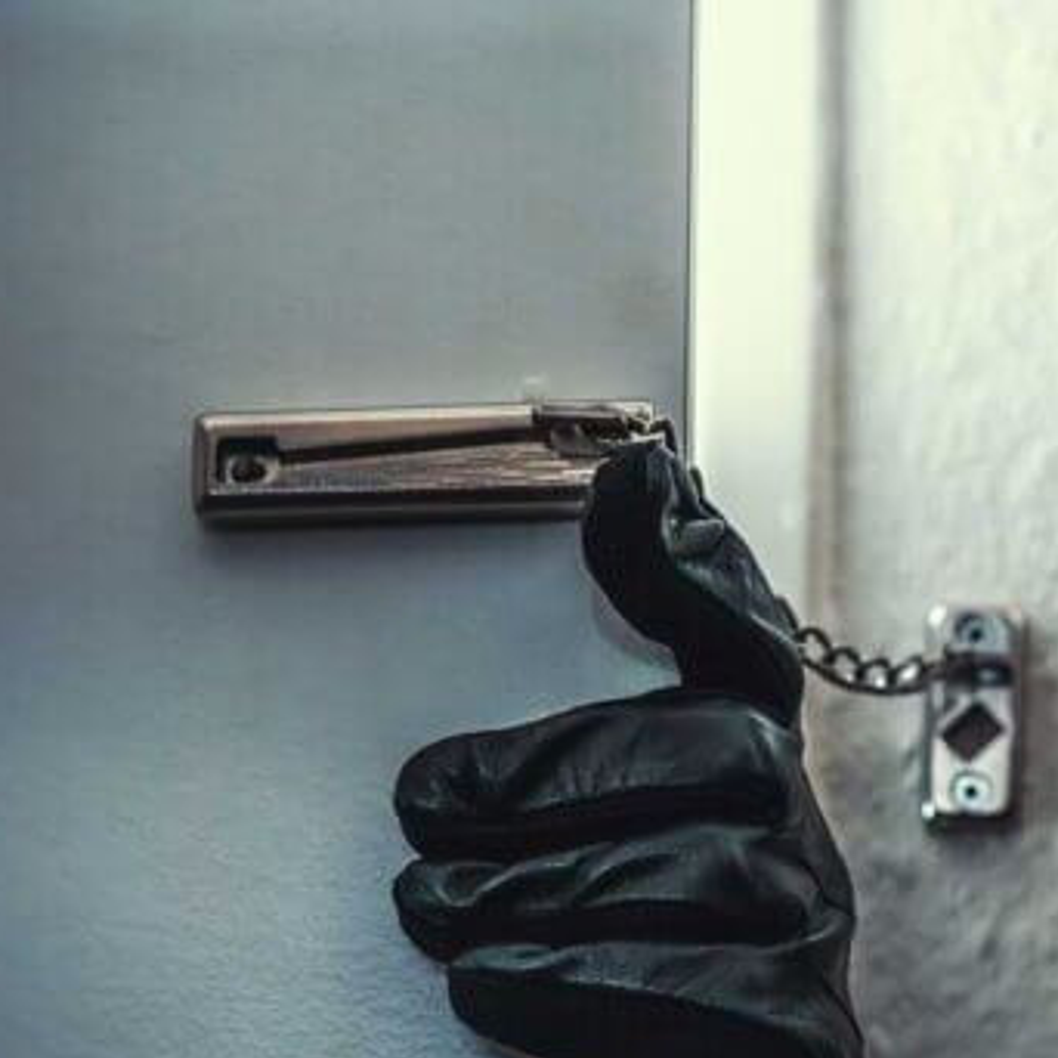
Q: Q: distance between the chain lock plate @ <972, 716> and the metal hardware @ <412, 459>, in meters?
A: about 0.15 m
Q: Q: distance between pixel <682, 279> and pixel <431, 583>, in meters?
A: about 0.09 m
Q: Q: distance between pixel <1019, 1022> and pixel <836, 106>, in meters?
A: about 0.23 m
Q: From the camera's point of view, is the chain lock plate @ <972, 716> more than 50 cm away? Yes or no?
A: yes
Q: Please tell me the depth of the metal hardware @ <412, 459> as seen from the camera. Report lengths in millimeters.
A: about 1033 mm
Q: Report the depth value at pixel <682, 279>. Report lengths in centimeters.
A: about 104 cm
